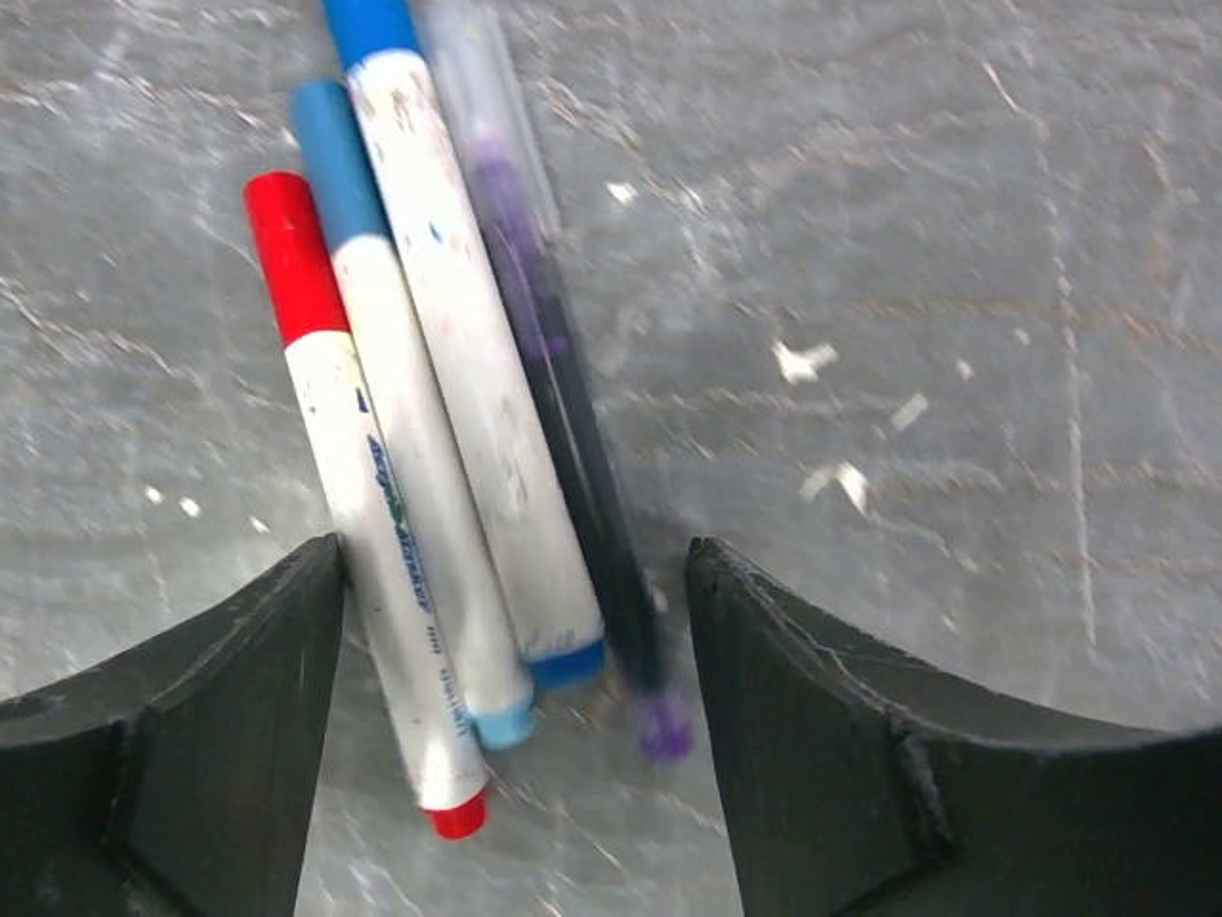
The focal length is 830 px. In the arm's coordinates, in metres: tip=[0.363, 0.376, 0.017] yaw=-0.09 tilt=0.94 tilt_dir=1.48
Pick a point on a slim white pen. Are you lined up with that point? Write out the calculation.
Slim white pen: at (539, 562)
Going straight down, the gripper lands at: (517, 554)
Gap right in the picture ≈ 0.003 m
Gap up in the picture ≈ -0.001 m
Picture right, in the arm's axes = (cos(yaw), sin(yaw)) = (cos(-0.09), sin(-0.09)) = (0.996, -0.090)
Picture up, in the arm's axes = (-sin(yaw), cos(yaw)) = (0.090, 0.996)
Move = gap right · picture right + gap up · picture up = 0.003 · (0.996, -0.090) + (-0.001) · (0.090, 0.996) = (0.003, -0.001) m
Target = tip + move = (0.363, 0.376) + (0.003, -0.001) = (0.366, 0.375) m
Length of the move = √(0.003² + (-0.001)²) = 0.003 m
Lined up (within 0.02 m)? 0.003 < 0.02, so yes
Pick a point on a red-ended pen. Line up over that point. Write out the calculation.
Red-ended pen: at (443, 763)
Going straight down, the gripper lands at: (517, 554)
Gap right in the picture ≈ -0.013 m
Gap up in the picture ≈ -0.034 m
Picture right, in the arm's axes = (cos(yaw), sin(yaw)) = (cos(-0.09), sin(-0.09)) = (0.996, -0.090)
Picture up, in the arm's axes = (-sin(yaw), cos(yaw)) = (0.090, 0.996)
Move = gap right · picture right + gap up · picture up = -0.013 · (0.996, -0.090) + (-0.034) · (0.090, 0.996) = (-0.016, -0.033) m
Target = tip + move = (0.363, 0.376) + (-0.016, -0.033) = (0.347, 0.343) m
Length of the move = √((-0.016)² + (-0.033)²) = 0.037 m
Lined up already (within 0.02 m)? 0.037 ≥ 0.02, so no
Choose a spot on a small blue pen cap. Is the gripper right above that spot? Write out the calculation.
Small blue pen cap: at (319, 109)
Going straight down, the gripper lands at: (517, 554)
Gap right in the picture ≈ -0.035 m
Gap up in the picture ≈ 0.080 m
Picture right, in the arm's axes = (cos(yaw), sin(yaw)) = (cos(-0.09), sin(-0.09)) = (0.996, -0.090)
Picture up, in the arm's axes = (-sin(yaw), cos(yaw)) = (0.090, 0.996)
Move = gap right · picture right + gap up · picture up = -0.035 · (0.996, -0.090) + 0.080 · (0.090, 0.996) = (-0.028, 0.083) m
Target = tip + move = (0.363, 0.376) + (-0.028, 0.083) = (0.335, 0.459) m
Length of the move = √((-0.028)² + 0.083²) = 0.088 m
Lined up (within 0.02 m)? 0.088 ≥ 0.02, so no
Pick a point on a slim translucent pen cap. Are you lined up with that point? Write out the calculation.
Slim translucent pen cap: at (466, 46)
Going straight down, the gripper lands at: (517, 554)
Gap right in the picture ≈ -0.010 m
Gap up in the picture ≈ 0.097 m
Picture right, in the arm's axes = (cos(yaw), sin(yaw)) = (cos(-0.09), sin(-0.09)) = (0.996, -0.090)
Picture up, in the arm's axes = (-sin(yaw), cos(yaw)) = (0.090, 0.996)
Move = gap right · picture right + gap up · picture up = -0.010 · (0.996, -0.090) + 0.097 · (0.090, 0.996) = (-0.001, 0.098) m
Target = tip + move = (0.363, 0.376) + (-0.001, 0.098) = (0.362, 0.474) m
Length of the move = √((-0.001)² + 0.098²) = 0.098 m
Lined up (within 0.02 m)? 0.098 ≥ 0.02, so no
